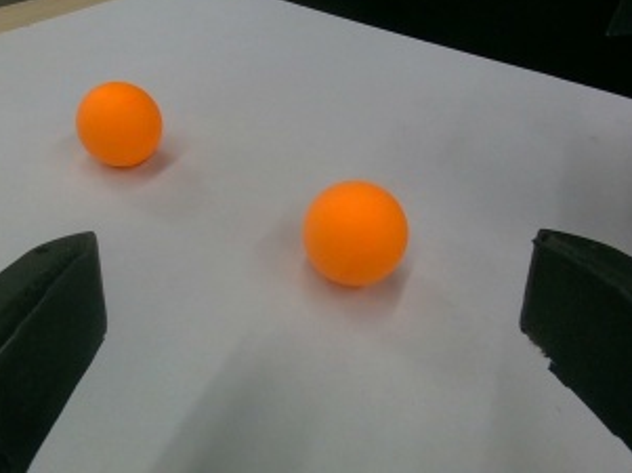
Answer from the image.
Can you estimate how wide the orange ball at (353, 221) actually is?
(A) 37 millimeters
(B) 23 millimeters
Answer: A
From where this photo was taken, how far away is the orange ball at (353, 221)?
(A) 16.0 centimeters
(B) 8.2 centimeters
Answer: A
